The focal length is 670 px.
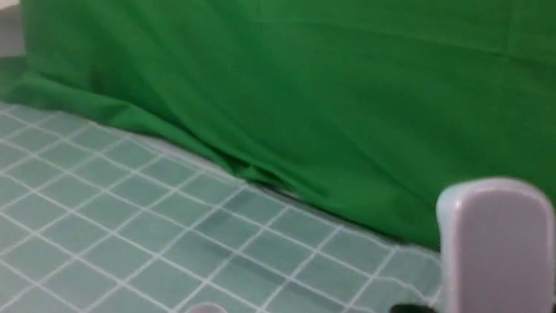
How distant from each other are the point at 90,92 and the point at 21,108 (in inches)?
3.38

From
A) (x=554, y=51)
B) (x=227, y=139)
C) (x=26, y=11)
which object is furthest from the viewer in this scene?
(x=26, y=11)

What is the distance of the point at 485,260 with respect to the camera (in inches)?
4.31

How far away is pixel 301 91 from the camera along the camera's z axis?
55.8 centimetres

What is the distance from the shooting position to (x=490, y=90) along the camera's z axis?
47.4 cm

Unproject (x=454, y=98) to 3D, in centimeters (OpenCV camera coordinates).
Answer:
(12.6, -4.1, 49.0)

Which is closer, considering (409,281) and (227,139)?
(409,281)

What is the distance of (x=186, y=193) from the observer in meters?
0.583

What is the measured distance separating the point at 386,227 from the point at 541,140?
0.136m

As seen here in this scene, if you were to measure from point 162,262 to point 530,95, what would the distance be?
28.5 cm

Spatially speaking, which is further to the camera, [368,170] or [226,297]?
[368,170]

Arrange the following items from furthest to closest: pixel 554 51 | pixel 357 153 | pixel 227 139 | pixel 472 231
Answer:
pixel 227 139 → pixel 357 153 → pixel 554 51 → pixel 472 231

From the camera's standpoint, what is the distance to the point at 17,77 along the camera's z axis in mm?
747

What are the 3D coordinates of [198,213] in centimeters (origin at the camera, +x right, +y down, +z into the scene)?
(-6.7, 4.8, 55.8)

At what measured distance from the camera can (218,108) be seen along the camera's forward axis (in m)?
0.619

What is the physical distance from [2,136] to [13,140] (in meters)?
0.016

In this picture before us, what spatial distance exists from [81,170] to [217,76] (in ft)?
0.498

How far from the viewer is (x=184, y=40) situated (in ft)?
2.001

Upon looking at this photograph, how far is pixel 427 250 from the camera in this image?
0.529 meters

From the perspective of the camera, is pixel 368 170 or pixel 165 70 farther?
pixel 165 70

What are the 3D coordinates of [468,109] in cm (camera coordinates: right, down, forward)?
(13.4, -3.3, 48.8)

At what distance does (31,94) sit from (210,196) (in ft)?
0.843

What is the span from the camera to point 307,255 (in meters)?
0.519
